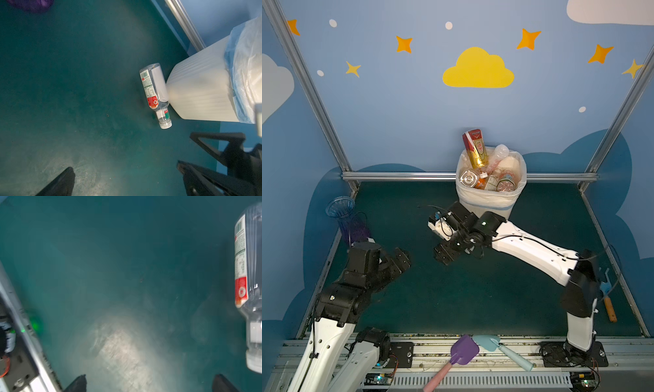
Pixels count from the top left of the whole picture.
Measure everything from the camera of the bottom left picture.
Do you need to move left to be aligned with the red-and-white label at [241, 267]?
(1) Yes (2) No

2

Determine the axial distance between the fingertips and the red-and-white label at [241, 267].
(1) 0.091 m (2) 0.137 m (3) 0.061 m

2

